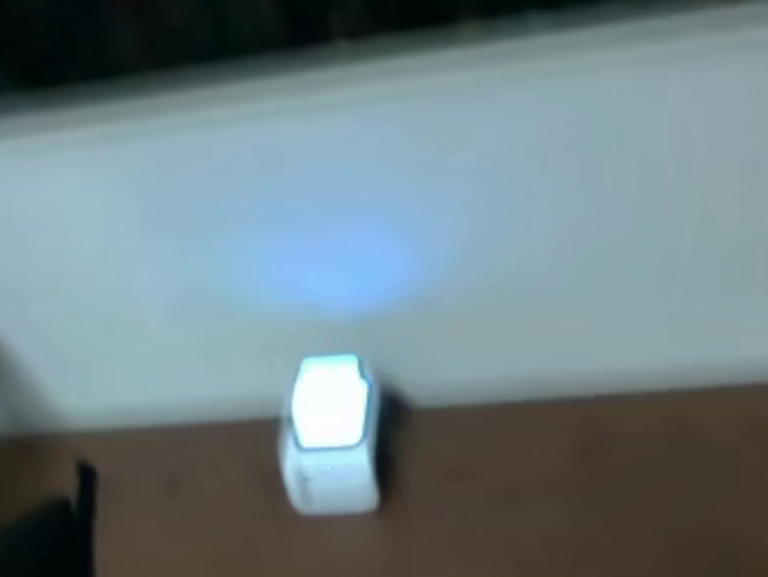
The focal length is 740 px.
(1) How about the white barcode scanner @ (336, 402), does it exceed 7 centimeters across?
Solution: Yes.
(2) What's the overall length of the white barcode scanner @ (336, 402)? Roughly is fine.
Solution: 15 centimeters.
